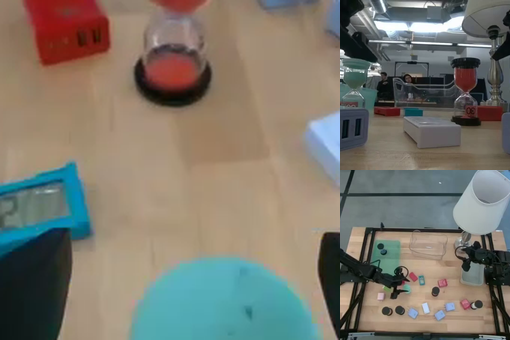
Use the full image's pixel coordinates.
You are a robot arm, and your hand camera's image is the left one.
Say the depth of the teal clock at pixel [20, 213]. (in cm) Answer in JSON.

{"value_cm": 22.4}

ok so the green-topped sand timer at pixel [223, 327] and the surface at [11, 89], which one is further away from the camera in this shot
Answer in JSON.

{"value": "surface at [11, 89]"}

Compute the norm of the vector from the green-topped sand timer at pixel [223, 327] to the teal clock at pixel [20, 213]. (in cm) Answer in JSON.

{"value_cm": 14.1}

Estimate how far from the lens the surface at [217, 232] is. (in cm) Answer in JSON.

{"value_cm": 23.5}

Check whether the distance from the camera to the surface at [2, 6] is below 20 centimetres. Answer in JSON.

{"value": false}

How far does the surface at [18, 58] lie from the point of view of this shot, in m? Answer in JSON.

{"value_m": 0.302}

